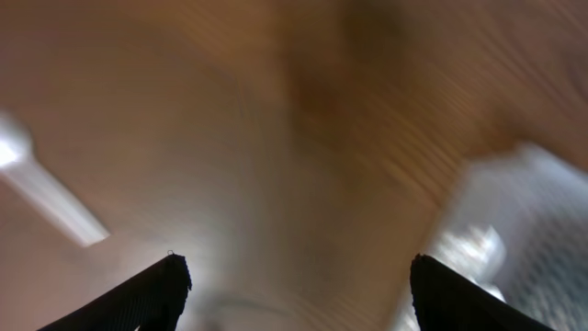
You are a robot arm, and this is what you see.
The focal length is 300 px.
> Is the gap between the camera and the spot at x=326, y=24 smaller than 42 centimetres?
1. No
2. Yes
2
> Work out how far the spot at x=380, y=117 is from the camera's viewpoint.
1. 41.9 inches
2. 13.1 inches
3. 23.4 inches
2
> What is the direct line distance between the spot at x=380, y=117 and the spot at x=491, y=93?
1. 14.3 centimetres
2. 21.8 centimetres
1
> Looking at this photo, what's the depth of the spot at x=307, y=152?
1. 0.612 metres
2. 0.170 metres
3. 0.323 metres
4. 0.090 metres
3
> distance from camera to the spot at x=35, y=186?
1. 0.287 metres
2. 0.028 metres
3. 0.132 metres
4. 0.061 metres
1
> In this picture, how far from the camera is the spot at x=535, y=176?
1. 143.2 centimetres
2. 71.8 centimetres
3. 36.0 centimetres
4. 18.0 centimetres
3
